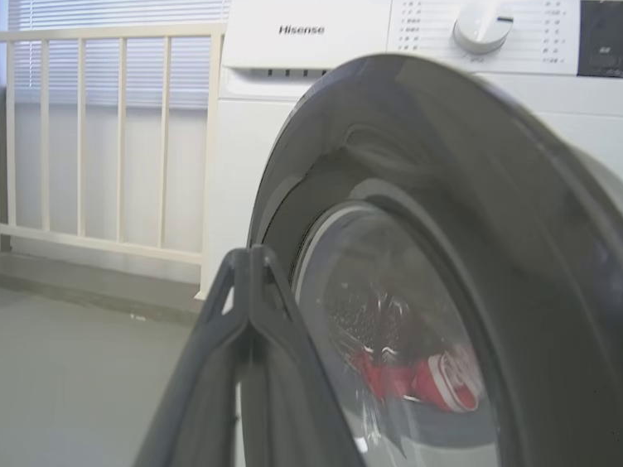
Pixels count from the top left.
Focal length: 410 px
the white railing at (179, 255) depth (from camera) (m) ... 1.346
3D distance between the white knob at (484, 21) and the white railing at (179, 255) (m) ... 1.134
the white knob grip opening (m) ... 0.055
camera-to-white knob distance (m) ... 0.405
